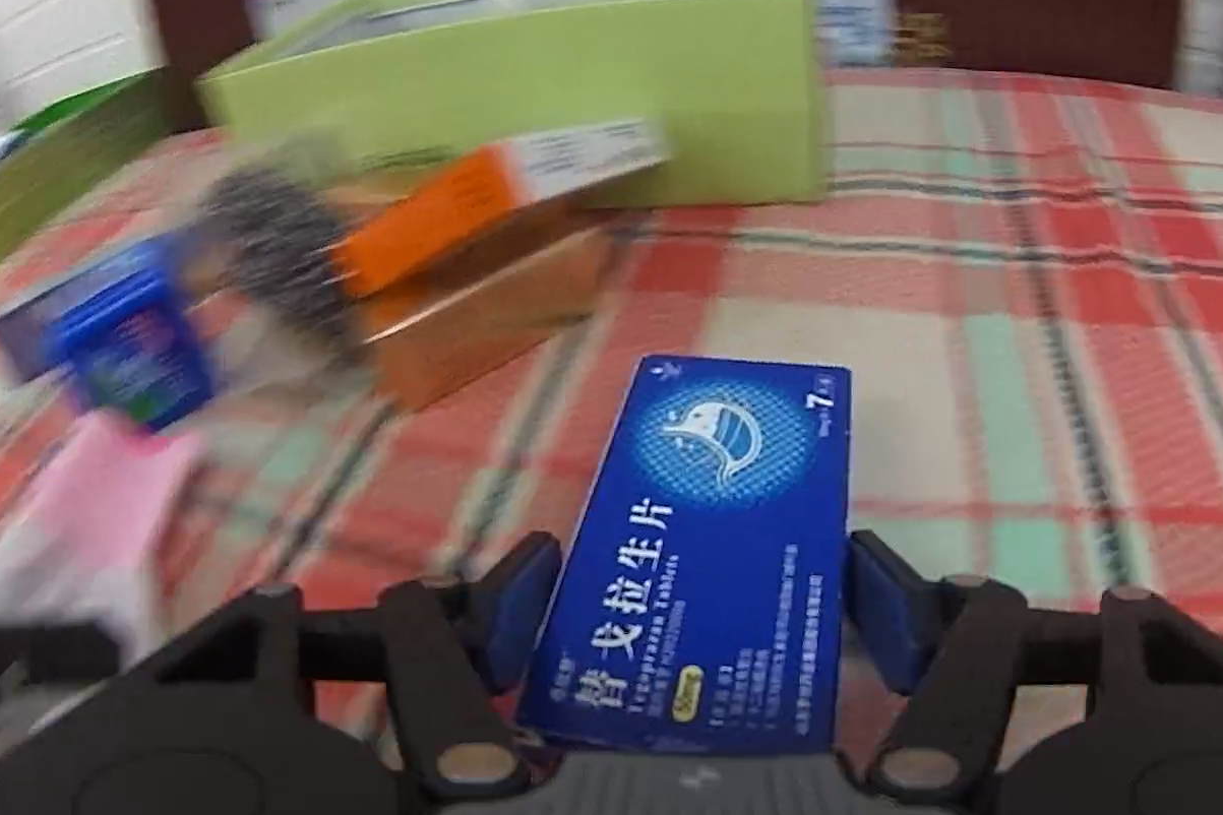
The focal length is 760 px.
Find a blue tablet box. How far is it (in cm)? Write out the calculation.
Location: (709, 537)
Edges: (572, 544), (847, 570)
Span in pixels = sqrt((847 - 572)**2 + (570 - 544)**2) = 276 px
Actual span ~ 4.6 cm
Distance from the camera = focal length * actual span / span in pixels = 760 * 4.6 / 276 = 12.7 cm
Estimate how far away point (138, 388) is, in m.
0.209
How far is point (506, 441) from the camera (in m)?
0.201
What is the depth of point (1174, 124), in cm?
33.3
